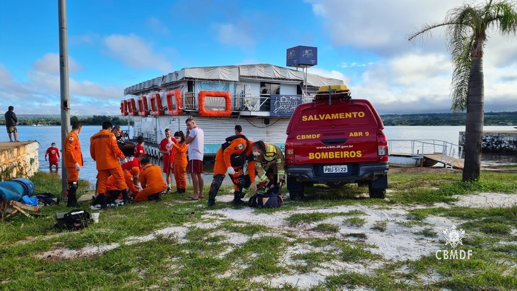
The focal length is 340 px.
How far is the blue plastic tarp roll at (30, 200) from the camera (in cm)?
626.6
